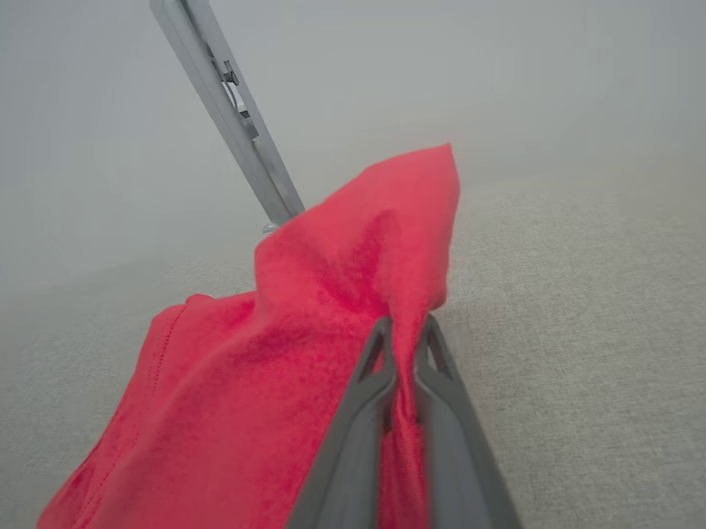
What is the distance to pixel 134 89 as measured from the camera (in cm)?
59.9

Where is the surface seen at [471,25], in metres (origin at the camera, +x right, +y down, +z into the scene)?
(0.155, -0.313, 0.477)

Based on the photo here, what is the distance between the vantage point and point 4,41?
580 millimetres

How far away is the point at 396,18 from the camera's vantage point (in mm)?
492

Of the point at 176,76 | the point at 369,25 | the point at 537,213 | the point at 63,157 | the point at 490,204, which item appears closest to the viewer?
the point at 537,213

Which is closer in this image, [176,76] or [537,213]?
[537,213]

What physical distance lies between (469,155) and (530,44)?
16.6 centimetres

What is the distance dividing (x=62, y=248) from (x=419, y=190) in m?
0.942

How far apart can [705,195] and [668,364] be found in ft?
0.556

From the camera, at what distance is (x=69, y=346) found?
0.325m

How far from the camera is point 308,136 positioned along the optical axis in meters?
0.614

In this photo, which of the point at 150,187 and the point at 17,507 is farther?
the point at 150,187

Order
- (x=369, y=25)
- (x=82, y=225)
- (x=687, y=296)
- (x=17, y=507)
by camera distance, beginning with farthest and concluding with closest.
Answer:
(x=82, y=225) → (x=369, y=25) → (x=17, y=507) → (x=687, y=296)

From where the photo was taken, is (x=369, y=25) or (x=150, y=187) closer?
(x=369, y=25)

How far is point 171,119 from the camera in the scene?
0.621m

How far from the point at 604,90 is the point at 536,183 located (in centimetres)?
30.4

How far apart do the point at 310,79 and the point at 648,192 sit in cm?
46.9

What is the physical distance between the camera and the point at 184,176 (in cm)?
68.0

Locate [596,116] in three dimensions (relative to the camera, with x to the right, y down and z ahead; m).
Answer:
(0.357, -0.220, 0.506)

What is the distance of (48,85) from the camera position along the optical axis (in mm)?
613

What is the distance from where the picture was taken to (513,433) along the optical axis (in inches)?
5.70

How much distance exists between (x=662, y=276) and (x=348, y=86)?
0.489 meters

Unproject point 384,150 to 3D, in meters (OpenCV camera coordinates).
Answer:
(0.052, -0.183, 0.602)
